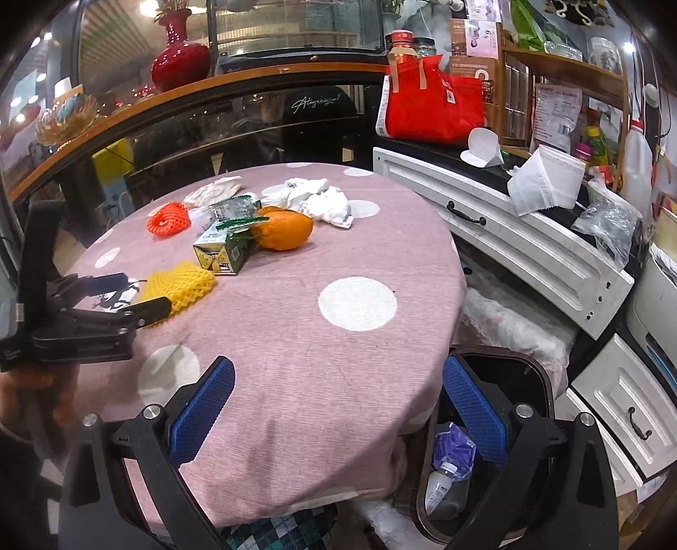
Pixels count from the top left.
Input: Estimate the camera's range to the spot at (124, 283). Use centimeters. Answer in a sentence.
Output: It's about 21.3 cm away.
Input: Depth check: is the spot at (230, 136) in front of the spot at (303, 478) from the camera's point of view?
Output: Nope.
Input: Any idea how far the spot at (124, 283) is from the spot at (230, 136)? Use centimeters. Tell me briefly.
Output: Roughly 125.8 cm in a straight line.
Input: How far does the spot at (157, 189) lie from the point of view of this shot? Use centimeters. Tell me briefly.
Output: 105.7 cm, roughly.
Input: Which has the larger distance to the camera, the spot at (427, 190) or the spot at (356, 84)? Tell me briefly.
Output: The spot at (356, 84), I'd say.
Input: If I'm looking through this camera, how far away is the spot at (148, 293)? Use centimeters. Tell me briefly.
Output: Approximately 22.7 cm.
